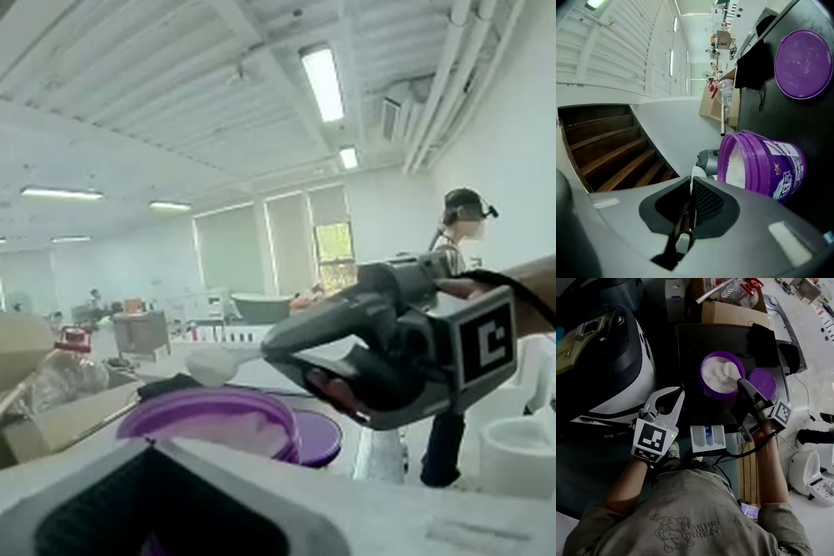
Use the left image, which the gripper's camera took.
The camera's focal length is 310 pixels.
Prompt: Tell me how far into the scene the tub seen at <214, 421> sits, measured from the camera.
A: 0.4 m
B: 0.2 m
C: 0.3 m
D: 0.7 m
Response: C

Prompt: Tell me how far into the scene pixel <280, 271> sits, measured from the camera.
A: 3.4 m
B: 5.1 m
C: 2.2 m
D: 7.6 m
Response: B

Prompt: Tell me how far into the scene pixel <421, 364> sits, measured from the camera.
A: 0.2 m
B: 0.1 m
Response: A

